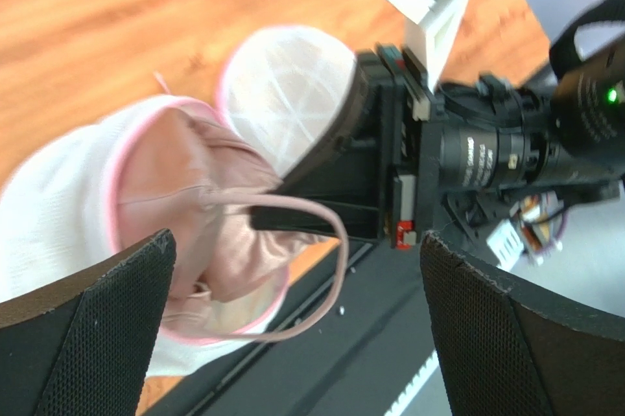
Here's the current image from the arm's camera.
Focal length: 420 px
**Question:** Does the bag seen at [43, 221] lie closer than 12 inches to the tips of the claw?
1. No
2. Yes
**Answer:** 2

